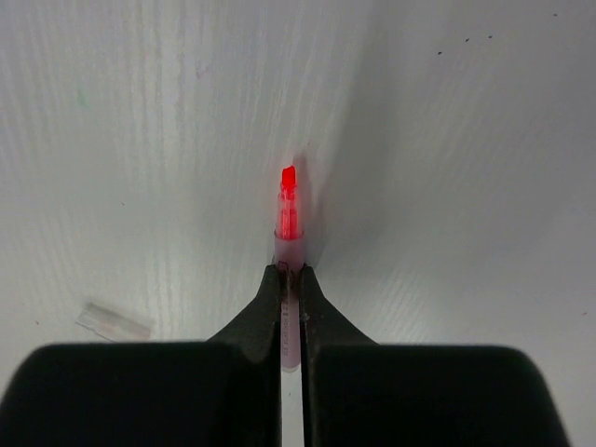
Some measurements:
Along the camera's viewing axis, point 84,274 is 16.1 cm out.
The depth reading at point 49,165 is 13.2 cm.
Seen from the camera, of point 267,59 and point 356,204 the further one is point 356,204.
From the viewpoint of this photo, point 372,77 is 11.0 cm away.
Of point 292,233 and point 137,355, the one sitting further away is point 292,233.
